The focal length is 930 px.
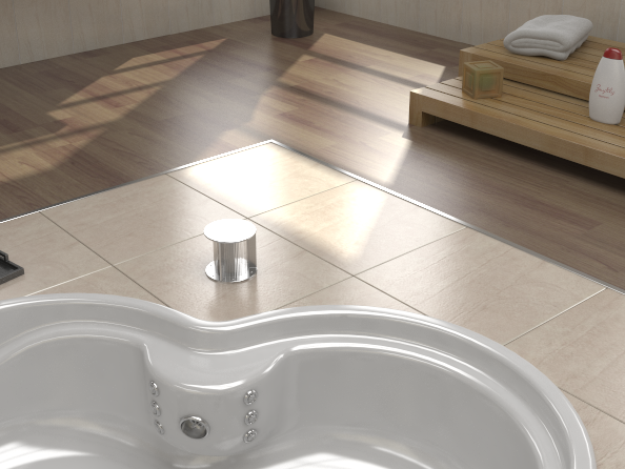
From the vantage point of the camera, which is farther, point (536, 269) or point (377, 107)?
point (377, 107)

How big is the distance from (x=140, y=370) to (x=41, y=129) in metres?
1.64

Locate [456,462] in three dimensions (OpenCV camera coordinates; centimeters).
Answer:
(37, 58, 245)

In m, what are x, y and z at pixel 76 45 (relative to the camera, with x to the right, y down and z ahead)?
(-1.25, -0.99, 4.81)

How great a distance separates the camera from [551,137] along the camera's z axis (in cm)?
333

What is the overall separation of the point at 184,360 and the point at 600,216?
57.8 inches

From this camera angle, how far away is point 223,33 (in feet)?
17.1

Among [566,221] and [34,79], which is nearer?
[566,221]

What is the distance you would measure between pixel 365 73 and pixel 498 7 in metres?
0.82

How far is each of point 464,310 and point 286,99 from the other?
1.87 meters

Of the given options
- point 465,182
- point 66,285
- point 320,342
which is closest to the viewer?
point 320,342

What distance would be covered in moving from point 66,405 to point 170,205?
2.62 feet

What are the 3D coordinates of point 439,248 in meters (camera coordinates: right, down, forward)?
(0.38, 0.04, 2.85)

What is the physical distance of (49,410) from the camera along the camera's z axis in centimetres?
260

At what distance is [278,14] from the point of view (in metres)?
5.05

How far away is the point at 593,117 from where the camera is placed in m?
3.46

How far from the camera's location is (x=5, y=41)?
14.9 feet

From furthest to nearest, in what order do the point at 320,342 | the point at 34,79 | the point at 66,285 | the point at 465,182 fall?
the point at 34,79 > the point at 465,182 > the point at 66,285 > the point at 320,342

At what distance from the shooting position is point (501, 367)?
2.31 metres

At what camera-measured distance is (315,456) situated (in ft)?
8.37

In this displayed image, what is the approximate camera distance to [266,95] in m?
4.19

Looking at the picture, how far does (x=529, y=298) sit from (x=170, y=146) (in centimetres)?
161
